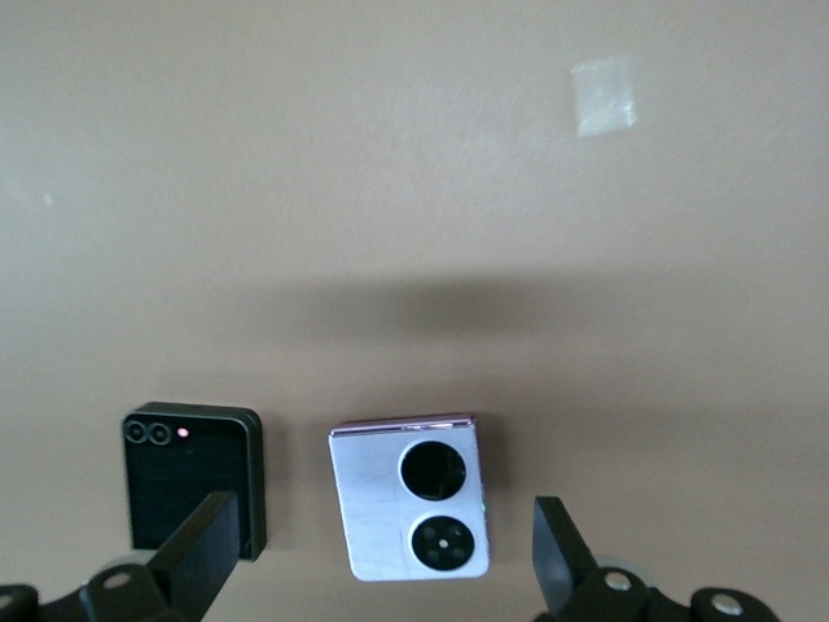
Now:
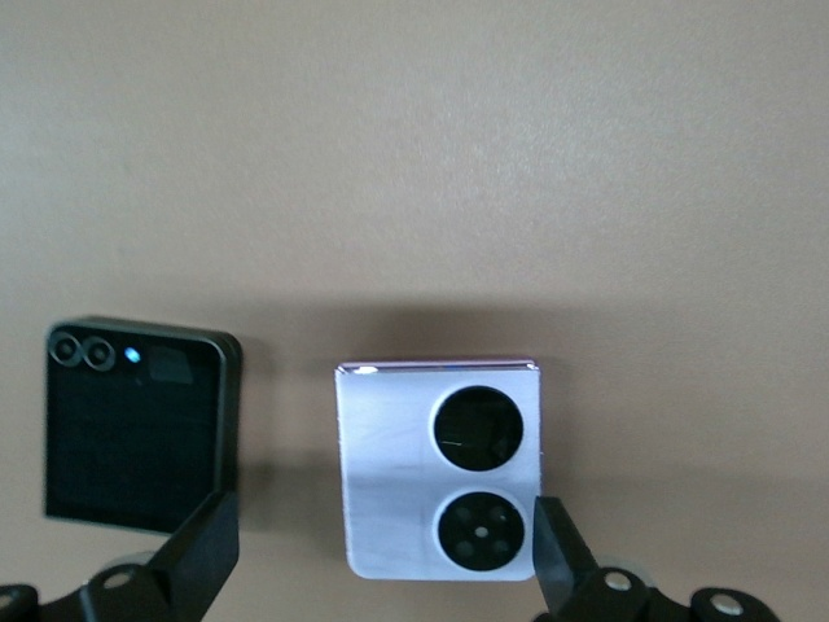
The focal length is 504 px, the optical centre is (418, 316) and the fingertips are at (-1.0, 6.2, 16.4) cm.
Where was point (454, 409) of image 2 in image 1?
[414, 458]
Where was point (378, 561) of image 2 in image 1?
[372, 568]
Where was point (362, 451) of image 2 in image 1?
[352, 491]
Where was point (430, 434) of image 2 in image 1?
[399, 476]
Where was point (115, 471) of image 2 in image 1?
[180, 514]
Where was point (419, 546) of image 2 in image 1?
[399, 556]
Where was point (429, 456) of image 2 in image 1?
[400, 492]
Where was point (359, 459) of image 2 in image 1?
[351, 496]
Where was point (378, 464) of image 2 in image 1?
[365, 499]
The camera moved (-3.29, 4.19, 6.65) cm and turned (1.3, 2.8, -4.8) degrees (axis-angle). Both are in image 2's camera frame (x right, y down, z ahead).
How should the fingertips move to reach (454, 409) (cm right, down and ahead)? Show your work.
In image 1: (414, 458)
Lens distortion: small
Corrected for the turn = (414, 458) rotated by (-1.3, -2.8, 4.8) degrees = (377, 469)
Disparity in x = 377 − 454 = -77 px
Pixels from centre = 377 − 418 = -41 px
Depth = (focal length × move right − pixels from centre × move ahead) / disparity = (504 × (-3.29) − (-41) × 6.65) / (-77) = (-1658.16 − (-272.65)) / (-77) = -1385.51 / (-77) = 18.0 cm
Right of the camera = (x − centre x) × depth / focal length = (454 − 418) × 18.0 / 504 = 1.3 cm
Down from the camera = (y − centre y) × depth / focal length = (409 − 316) × 18.0 / 504 = 3.3 cm
From the fingertips = (right, down, depth) − fingertips = (1.3, 3.3, 18.0) − (-1.0, 6.2, 16.4) = (2.3, -2.9, 1.6) cm
If I closed now, would that point be between the fingertips? no
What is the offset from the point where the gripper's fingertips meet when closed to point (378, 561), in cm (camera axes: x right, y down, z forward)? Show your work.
In image 1: (372, 568)
Lens distortion: small
Corrected for the turn = (372, 568) rotated by (-1.3, -2.8, 4.8) degrees = (325, 578)
Disparity in x = 325 − 378 = -53 px
Pixels from centre = 325 − 418 = -93 px
Depth = (focal length × move right − pixels from centre × move ahead) / disparity = (504 × (-3.29) − (-93) × 6.65) / (-53) = (-1658.16 − (-618.45)) / (-53) = -1039.71 / (-53) = 19.6 cm
Right of the camera = (x − centre x) × depth / focal length = (378 − 418) × 19.6 / 504 = -1.6 cm
Down from the camera = (y − centre y) × depth / focal length = (561 − 316) × 19.6 / 504 = 9.5 cm
From the fingertips = (right, down, depth) − fingertips = (-1.6, 9.5, 19.6) − (-1.0, 6.2, 16.4) = (-0.6, 3.3, 3.2) cm
If I closed now, would that point be between the fingertips? no
